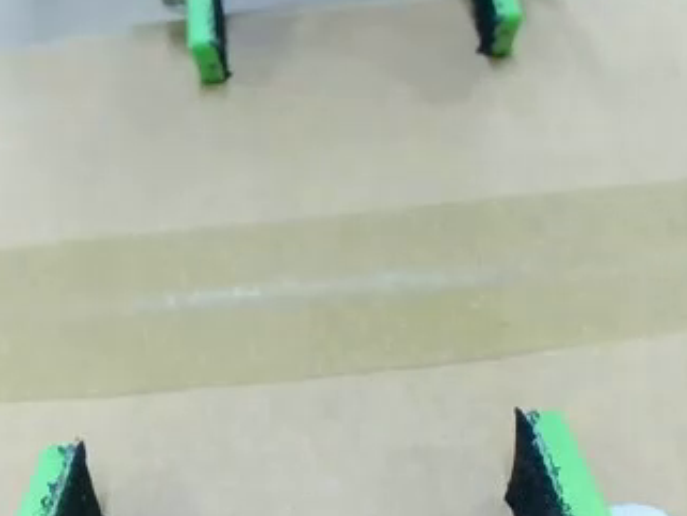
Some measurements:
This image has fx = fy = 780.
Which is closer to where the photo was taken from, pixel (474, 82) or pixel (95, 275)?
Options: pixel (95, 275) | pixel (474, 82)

pixel (95, 275)

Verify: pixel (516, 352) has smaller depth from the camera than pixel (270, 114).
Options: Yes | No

Yes

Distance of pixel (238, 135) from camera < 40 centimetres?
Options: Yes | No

Yes

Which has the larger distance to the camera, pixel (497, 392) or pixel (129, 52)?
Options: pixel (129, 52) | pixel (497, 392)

pixel (129, 52)

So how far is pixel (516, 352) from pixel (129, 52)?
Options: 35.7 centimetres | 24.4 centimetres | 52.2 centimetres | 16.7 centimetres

16.7 centimetres

